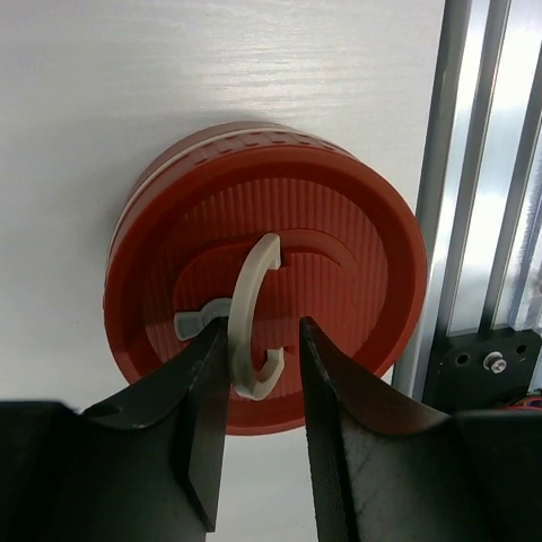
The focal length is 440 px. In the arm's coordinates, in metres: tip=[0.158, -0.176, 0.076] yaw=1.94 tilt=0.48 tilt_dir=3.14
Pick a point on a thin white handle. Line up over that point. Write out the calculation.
Thin white handle: pixel (265, 256)
Going straight down, the gripper lands at: (260, 322)
Gap right in the picture ~ 0.001 m
Gap up in the picture ~ 0.027 m
Picture right, in the arm's axes = (cos(yaw), sin(yaw)) = (cos(1.94), sin(1.94)) = (-0.361, 0.933)
Picture up, in the arm's axes = (-sin(yaw), cos(yaw)) = (-0.933, -0.361)
Move = gap right * picture right + gap up * picture up = 0.001 * (-0.361, 0.933) + 0.027 * (-0.933, -0.361) = (-0.026, -0.009) m
New position = tip + move = (0.158, -0.176) + (-0.026, -0.009) = (0.132, -0.185) m
Distance to move = sqrt((-0.026)**2 + (-0.009)**2) = 0.028 m
Lined up before moving (within 0.02 m)? 0.028 >= 0.02, so no
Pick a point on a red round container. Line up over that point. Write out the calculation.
Red round container: pixel (235, 183)
Going straight down, the gripper lands at: (260, 322)
Gap right in the picture ~ -0.007 m
Gap up in the picture ~ 0.048 m
Picture right, in the arm's axes = (cos(yaw), sin(yaw)) = (cos(1.94), sin(1.94)) = (-0.361, 0.933)
Picture up, in the arm's axes = (-sin(yaw), cos(yaw)) = (-0.933, -0.361)
Move = gap right * picture right + gap up * picture up = -0.007 * (-0.361, 0.933) + 0.048 * (-0.933, -0.361) = (-0.042, -0.024) m
New position = tip + move = (0.158, -0.176) + (-0.042, -0.024) = (0.116, -0.200) m
Distance to move = sqrt((-0.042)**2 + (-0.024)**2) = 0.048 m
Lined up before moving (within 0.02 m)? 0.048 >= 0.02, so no
